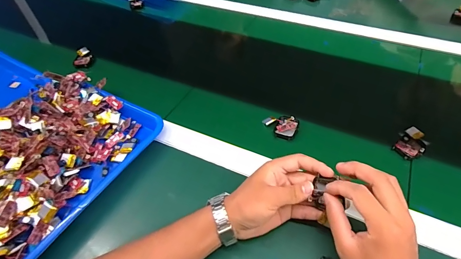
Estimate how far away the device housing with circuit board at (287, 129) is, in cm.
49.8
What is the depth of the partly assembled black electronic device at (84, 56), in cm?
66.2
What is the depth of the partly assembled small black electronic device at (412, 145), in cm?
45.7
